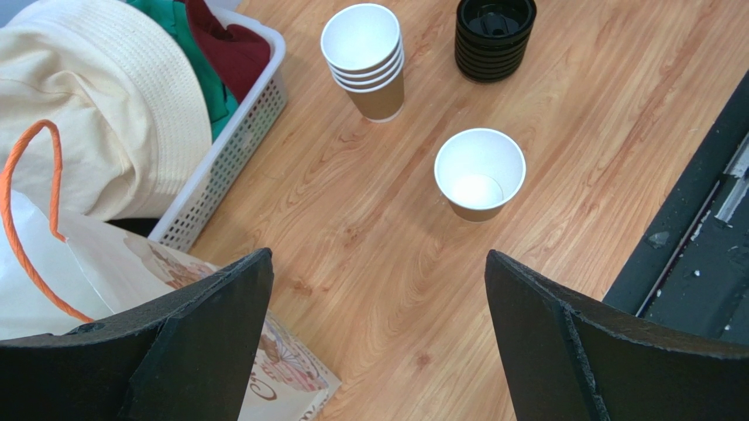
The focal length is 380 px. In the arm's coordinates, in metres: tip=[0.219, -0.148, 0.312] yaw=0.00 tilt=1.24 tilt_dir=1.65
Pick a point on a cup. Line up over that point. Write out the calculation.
Cup: pixel (480, 161)
Going straight down, the gripper lands at: (439, 323)
Gap right in the picture ≈ 0.056 m
Gap up in the picture ≈ 0.174 m
Picture right, in the arm's axes = (cos(yaw), sin(yaw)) = (cos(0.00), sin(0.00)) = (1.000, 0.000)
Picture up, in the arm's axes = (-sin(yaw), cos(yaw)) = (0.000, 1.000)
Move = gap right × picture right + gap up × picture up = 0.056 × (1.000, 0.000) + 0.174 × (0.000, 1.000) = (0.056, 0.174) m
Goal = tip + move = (0.219, -0.148) + (0.056, 0.174) = (0.275, 0.026) m
Length of the move = √(0.056² + 0.174²) = 0.183 m
Lined up to begin with (within 0.02 m)? 0.183 ≥ 0.02, so no
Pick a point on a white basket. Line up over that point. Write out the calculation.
White basket: pixel (183, 221)
Going straight down, the gripper lands at: (439, 323)
Gap right in the picture ≈ -0.296 m
Gap up in the picture ≈ 0.112 m
Picture right, in the arm's axes = (cos(yaw), sin(yaw)) = (cos(0.00), sin(0.00)) = (1.000, 0.000)
Picture up, in the arm's axes = (-sin(yaw), cos(yaw)) = (0.000, 1.000)
Move = gap right × picture right + gap up × picture up = -0.296 × (1.000, 0.000) + 0.112 × (0.000, 1.000) = (-0.296, 0.112) m
Goal = tip + move = (0.219, -0.148) + (-0.296, 0.112) = (-0.077, -0.036) m
Length of the move = √((-0.296)² + 0.112²) = 0.316 m
Lined up to begin with (within 0.02 m)? 0.316 ≥ 0.02, so no
